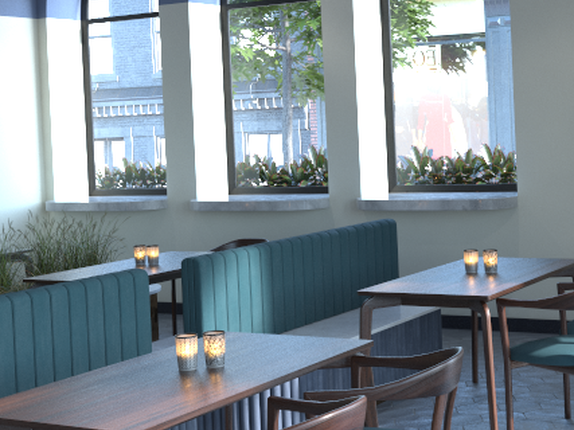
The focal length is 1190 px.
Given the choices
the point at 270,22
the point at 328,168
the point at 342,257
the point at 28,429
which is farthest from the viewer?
the point at 270,22

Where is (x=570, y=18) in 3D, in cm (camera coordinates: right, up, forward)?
(202, 140, 837)

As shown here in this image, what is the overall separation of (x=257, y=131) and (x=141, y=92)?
1.32m

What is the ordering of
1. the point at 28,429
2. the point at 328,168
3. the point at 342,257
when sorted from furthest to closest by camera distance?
the point at 328,168 → the point at 342,257 → the point at 28,429

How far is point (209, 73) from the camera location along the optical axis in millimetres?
10357

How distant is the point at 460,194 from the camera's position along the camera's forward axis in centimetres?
921

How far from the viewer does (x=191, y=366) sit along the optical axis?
13.6ft

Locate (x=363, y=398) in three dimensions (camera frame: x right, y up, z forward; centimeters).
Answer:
(22, -53, 347)

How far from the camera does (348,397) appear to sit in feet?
12.8

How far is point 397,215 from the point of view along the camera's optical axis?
923 cm

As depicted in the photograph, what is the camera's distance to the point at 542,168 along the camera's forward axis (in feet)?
28.2

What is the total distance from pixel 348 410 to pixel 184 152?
704 centimetres

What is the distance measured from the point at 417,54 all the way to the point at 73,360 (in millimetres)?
5202

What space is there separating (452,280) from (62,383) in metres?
2.65

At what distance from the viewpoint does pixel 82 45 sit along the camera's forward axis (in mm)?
11361

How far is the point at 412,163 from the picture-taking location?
968cm

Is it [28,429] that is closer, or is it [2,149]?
[28,429]

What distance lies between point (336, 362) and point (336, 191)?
504 centimetres

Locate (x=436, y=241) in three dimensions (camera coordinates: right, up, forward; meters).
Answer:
(1.14, -0.20, 9.08)

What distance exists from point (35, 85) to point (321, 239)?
4939 millimetres

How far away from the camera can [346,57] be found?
934cm

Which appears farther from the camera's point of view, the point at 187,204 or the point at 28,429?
the point at 187,204

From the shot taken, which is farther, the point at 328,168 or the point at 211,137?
the point at 211,137
